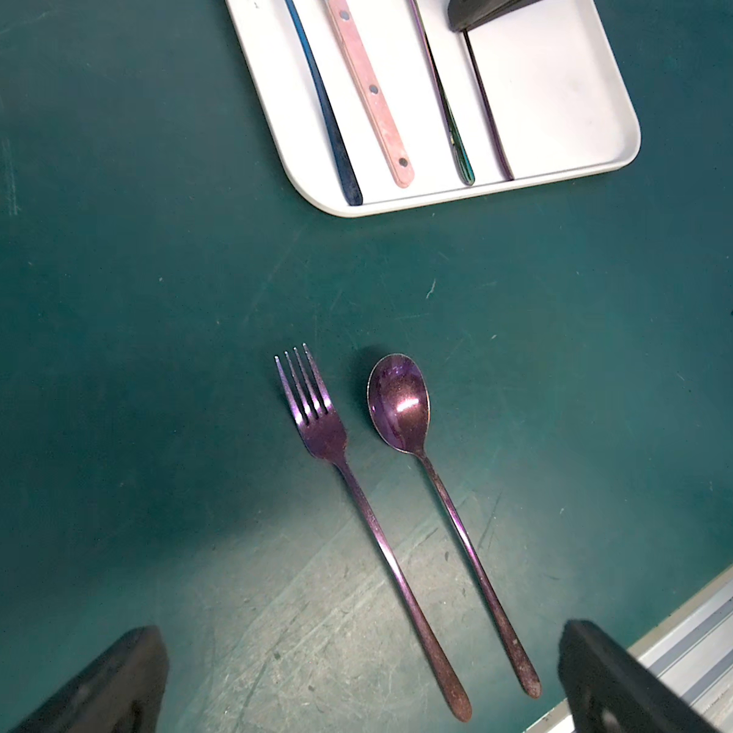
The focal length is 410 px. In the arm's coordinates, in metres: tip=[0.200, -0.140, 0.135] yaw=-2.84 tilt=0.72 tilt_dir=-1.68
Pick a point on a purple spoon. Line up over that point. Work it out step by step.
Purple spoon: pixel (397, 390)
Where the gripper would land: (283, 532)
Gap right in the picture ~ 0.056 m
Gap up in the picture ~ 0.069 m
Picture right, in the arm's axes = (cos(yaw), sin(yaw)) = (cos(-2.84), sin(-2.84)) = (-0.955, -0.297)
Picture up, in the arm's axes = (-sin(yaw), cos(yaw)) = (0.297, -0.955)
Move = gap right * picture right + gap up * picture up = 0.056 * (-0.955, -0.297) + 0.069 * (0.297, -0.955) = (-0.033, -0.083) m
Goal = tip + move = (0.200, -0.140) + (-0.033, -0.083) = (0.167, -0.223) m
Length of the move = sqrt((-0.033)**2 + (-0.083)**2) = 0.089 m
Lined up already (within 0.02 m)? 0.089 >= 0.02, so no
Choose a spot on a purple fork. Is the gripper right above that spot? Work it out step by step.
Purple fork: pixel (319, 426)
Where the gripper would land: (283, 532)
Gap right in the picture ~ 0.017 m
Gap up in the picture ~ 0.051 m
Picture right, in the arm's axes = (cos(yaw), sin(yaw)) = (cos(-2.84), sin(-2.84)) = (-0.955, -0.297)
Picture up, in the arm's axes = (-sin(yaw), cos(yaw)) = (0.297, -0.955)
Move = gap right * picture right + gap up * picture up = 0.017 * (-0.955, -0.297) + 0.051 * (0.297, -0.955) = (-0.001, -0.054) m
Goal = tip + move = (0.200, -0.140) + (-0.001, -0.054) = (0.199, -0.194) m
Length of the move = sqrt((-0.001)**2 + (-0.054)**2) = 0.054 m
Lined up (within 0.02 m)? 0.054 >= 0.02, so no
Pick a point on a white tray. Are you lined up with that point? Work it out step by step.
White tray: pixel (564, 113)
Where the gripper would land: (283, 532)
Gap right in the picture ~ 0.206 m
Gap up in the picture ~ 0.285 m
Picture right, in the arm's axes = (cos(yaw), sin(yaw)) = (cos(-2.84), sin(-2.84)) = (-0.955, -0.297)
Picture up, in the arm's axes = (-sin(yaw), cos(yaw)) = (0.297, -0.955)
Move = gap right * picture right + gap up * picture up = 0.206 * (-0.955, -0.297) + 0.285 * (0.297, -0.955) = (-0.112, -0.333) m
Goal = tip + move = (0.200, -0.140) + (-0.112, -0.333) = (0.088, -0.473) m
Length of the move = sqrt((-0.112)**2 + (-0.333)**2) = 0.351 m
Lined up (within 0.02 m)? 0.351 >= 0.02, so no
